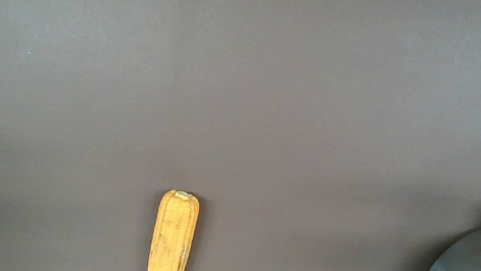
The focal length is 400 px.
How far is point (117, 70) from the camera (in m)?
0.49
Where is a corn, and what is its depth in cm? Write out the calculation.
Pixel: (177, 216)
Edge pixels: (151, 244), (189, 253)
Span in the image = √((189 - 151)² + (253 - 244)²) = 39 px
Physical span ≈ 4.8 cm
Distance from the camera = focal length × physical span / span in the image = 400 × 4.8 / 39 = 49.2 cm
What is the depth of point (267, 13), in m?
0.47
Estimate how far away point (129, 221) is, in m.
0.53
